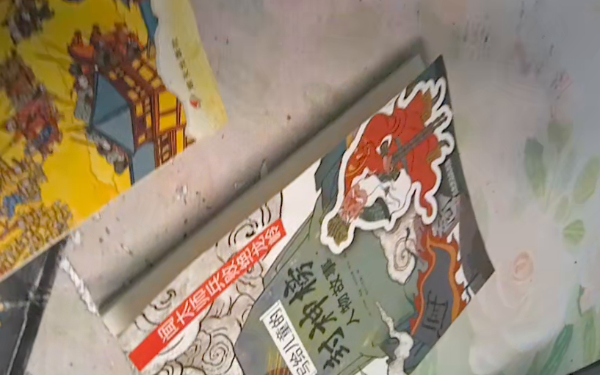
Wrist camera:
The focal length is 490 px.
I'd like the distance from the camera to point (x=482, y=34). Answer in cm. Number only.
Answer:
35.2
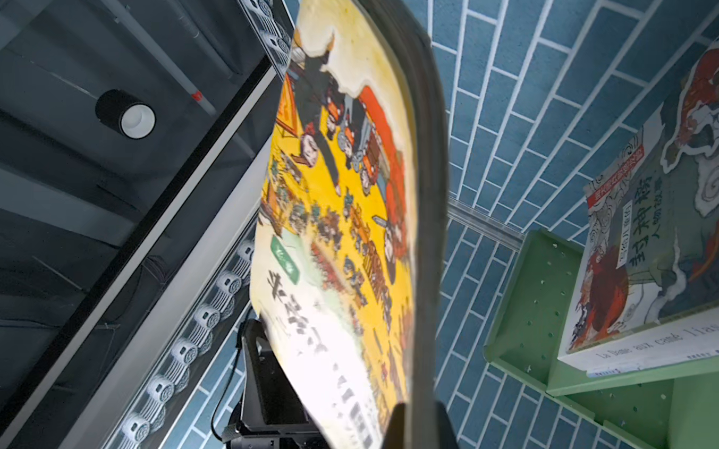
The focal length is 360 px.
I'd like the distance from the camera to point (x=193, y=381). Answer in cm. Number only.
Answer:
82.9
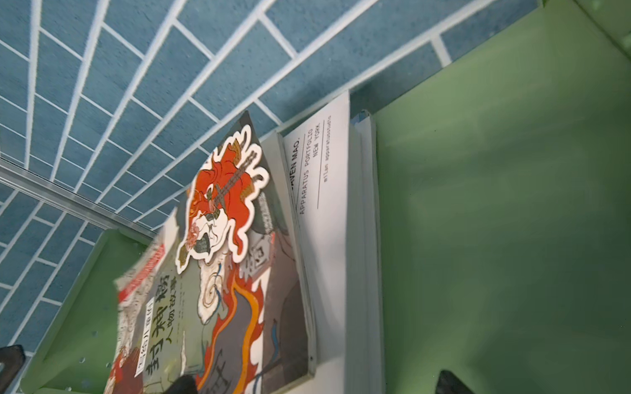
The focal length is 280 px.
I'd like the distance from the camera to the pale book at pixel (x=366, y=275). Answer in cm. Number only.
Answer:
13.6
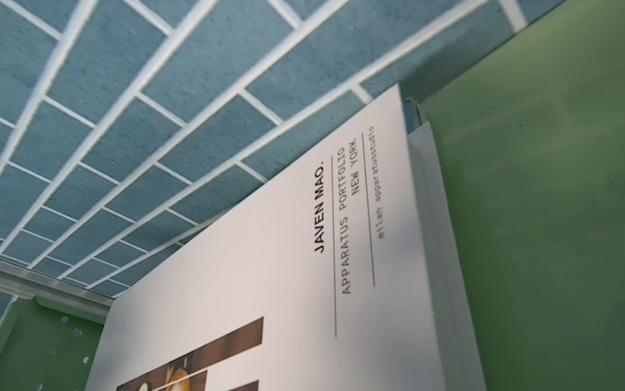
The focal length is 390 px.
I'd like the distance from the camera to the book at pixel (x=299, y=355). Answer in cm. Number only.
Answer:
14.7
